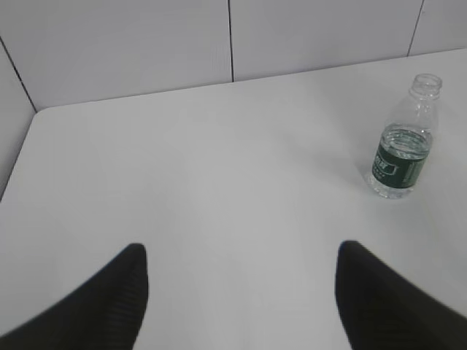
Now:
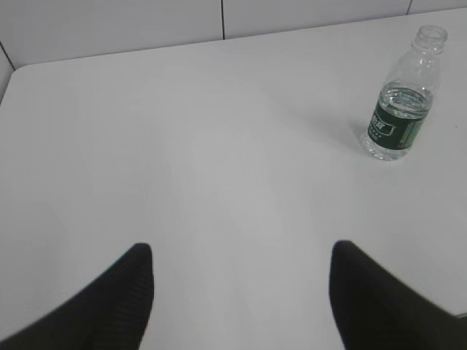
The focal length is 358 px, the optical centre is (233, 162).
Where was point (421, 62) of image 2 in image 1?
[419, 107]
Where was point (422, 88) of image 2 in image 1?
[422, 130]
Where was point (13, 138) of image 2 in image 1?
[34, 178]
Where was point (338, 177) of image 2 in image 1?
[345, 215]
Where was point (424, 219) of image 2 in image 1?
[430, 257]
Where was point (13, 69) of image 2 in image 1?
[35, 111]
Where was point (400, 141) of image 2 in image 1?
[403, 180]
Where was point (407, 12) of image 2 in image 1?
[408, 54]
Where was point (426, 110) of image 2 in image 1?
[427, 151]
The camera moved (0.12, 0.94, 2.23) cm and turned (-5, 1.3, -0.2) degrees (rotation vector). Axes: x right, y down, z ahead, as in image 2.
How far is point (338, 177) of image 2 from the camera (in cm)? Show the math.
Match in image 1: (345, 215)
Lens distortion: small
Corrected for the turn = (345, 215) rotated by (5, -1.3, 0.2) degrees = (335, 184)
Shift in y = 184 - 177 = 7 px, too small to triangulate
Depth by eye ~ 46.5 cm
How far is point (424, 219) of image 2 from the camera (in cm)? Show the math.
Match in image 1: (430, 257)
Lens distortion: small
Corrected for the turn = (430, 257) rotated by (5, -1.3, 0.2) degrees = (416, 224)
Shift in x = 416 - 424 = -8 px, too small to triangulate
Depth by eye ~ 41.7 cm
